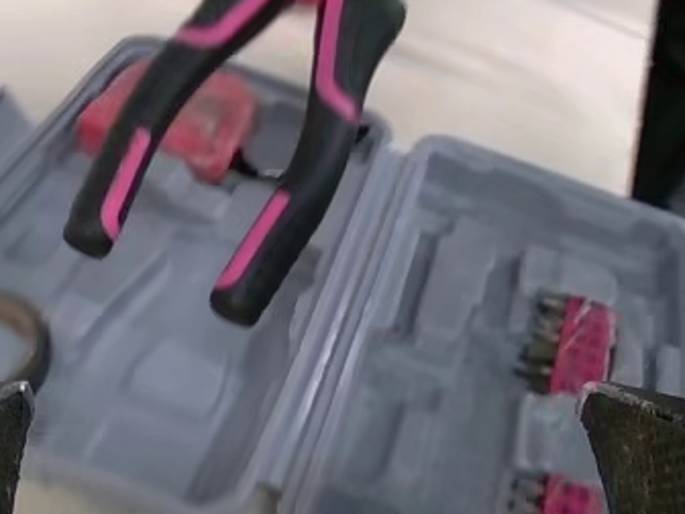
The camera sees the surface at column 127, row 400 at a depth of 0.232 m.
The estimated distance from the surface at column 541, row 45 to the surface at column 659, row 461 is 0.389 m.
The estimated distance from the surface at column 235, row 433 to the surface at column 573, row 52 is 0.311 m.
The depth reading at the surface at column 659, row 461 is 0.089 m.
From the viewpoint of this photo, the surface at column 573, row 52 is 0.452 m away.
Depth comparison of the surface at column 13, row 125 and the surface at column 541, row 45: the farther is the surface at column 541, row 45.
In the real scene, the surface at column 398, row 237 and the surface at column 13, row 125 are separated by 0.143 m, point to point.
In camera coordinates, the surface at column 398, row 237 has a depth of 0.293 m.
